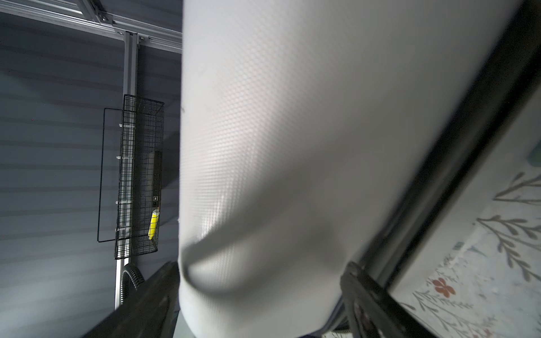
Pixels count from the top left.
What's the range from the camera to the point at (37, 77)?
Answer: Around 51.2 centimeters.
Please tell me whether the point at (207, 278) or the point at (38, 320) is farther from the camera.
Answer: The point at (38, 320) is farther.
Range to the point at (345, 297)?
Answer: The depth is 9.6 centimeters.
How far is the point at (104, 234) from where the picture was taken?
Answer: Roughly 56.3 centimeters from the viewpoint.
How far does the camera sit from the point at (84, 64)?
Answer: 55.1 centimeters from the camera.
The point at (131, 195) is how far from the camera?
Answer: The camera is 57.4 centimeters from the point at (131, 195).
